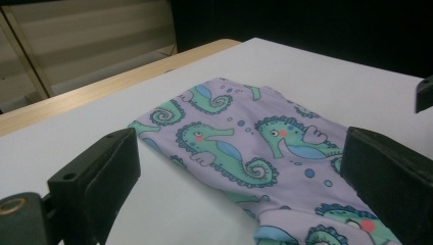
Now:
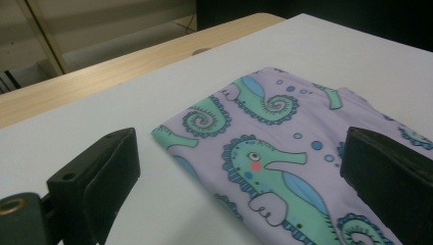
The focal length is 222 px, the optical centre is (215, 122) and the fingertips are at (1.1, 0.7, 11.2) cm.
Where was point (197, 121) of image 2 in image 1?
[160, 116]
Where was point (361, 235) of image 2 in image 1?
[258, 168]
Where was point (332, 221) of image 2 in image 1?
[242, 162]
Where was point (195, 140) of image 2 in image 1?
[158, 127]
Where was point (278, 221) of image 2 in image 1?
[207, 163]
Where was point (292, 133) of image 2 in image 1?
[226, 117]
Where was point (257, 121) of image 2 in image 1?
[204, 113]
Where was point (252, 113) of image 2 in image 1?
[201, 109]
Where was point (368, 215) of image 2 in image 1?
[265, 157]
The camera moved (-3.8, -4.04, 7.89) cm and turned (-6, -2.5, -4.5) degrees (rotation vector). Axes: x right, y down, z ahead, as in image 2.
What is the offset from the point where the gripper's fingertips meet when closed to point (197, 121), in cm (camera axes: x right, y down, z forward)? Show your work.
Same point in image 1: (160, 116)
Lens distortion: small
With the camera's turn undone = (160, 116) rotated by (6, 2.5, 4.5) degrees = (171, 89)
Disparity in y = 89 - 121 = -32 px
Pixels from centre = 89 - 122 = -33 px
Depth = (focal length * move down - pixels from centre * move ahead) / disparity = (222 * (-4.04) - (-33) * 7.89) / (-32) = (-896.88 - (-260.37)) / (-32) = -636.51 / (-32) = 19.9 cm
Right of the camera = (x - centre x) * depth / focal length = (197 - 215) * 19.9 / 222 = -1.6 cm
Down from the camera = (y - centre y) * depth / focal length = (121 - 122) * 19.9 / 222 = -0.1 cm
From the fingertips = (right, down, depth) - fingertips = (-1.6, -0.1, 19.9) - (1.1, 0.7, 11.2) = (-2.7, -0.8, 8.7) cm
Between the fingers? no
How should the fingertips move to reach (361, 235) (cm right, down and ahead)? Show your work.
Same point in image 1: (258, 168)
Lens distortion: small
With the camera's turn undone = (258, 168) rotated by (6, 2.5, 4.5) degrees = (265, 148)
Disparity in x = 265 - 361 = -96 px
Pixels from centre = 265 - 215 = 50 px
Depth = (focal length * move right - pixels from centre * move ahead) / disparity = (222 * (-3.8) - 50 * 7.89) / (-96) = (-843.6 - 394.5) / (-96) = -1238.1 / (-96) = 12.9 cm
Right of the camera ~ 8.6 cm
Down from the camera ~ 6.7 cm
From the fingertips = (right, down, depth) - fingertips = (8.6, 6.7, 12.9) - (1.1, 0.7, 11.2) = (7.5, 6.0, 1.7) cm
Between the fingers? no
